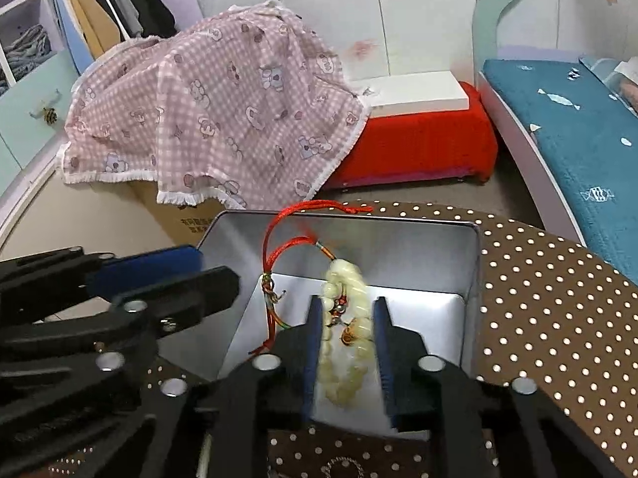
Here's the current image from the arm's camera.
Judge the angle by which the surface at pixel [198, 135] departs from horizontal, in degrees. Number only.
83
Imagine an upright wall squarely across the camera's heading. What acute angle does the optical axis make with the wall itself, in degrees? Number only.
43
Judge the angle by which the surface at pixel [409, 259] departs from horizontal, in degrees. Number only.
89
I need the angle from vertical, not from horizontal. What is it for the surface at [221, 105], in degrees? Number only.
4
